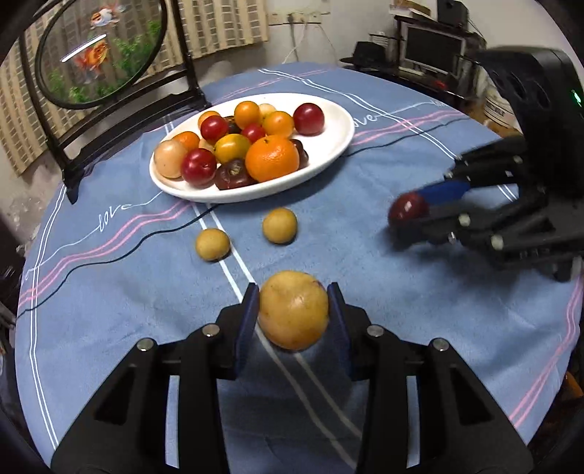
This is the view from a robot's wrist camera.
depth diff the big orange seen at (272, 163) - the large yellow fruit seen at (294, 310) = 6.4 centimeters
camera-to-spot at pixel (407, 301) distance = 13.4 centimeters
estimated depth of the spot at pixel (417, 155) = 23.5 centimeters
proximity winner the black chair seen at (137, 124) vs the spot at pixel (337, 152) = the spot at pixel (337, 152)
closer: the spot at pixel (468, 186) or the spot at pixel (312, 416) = the spot at pixel (312, 416)
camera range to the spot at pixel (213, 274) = 16.4 centimeters
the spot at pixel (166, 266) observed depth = 16.7 centimeters
